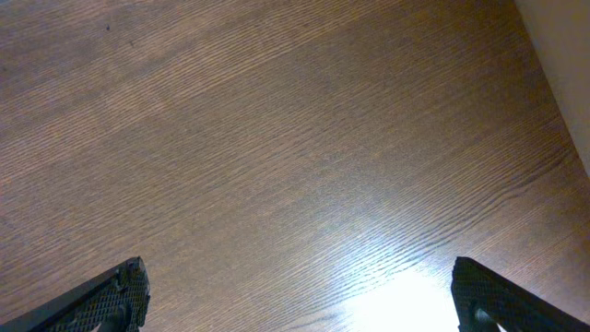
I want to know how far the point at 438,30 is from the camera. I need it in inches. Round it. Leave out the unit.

14

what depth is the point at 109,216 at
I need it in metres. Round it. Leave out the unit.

0.28

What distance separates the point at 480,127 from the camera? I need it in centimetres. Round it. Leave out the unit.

36

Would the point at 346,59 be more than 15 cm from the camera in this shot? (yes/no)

Yes.

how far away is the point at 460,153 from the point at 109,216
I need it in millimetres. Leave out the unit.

382

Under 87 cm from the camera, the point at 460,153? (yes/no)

Yes.

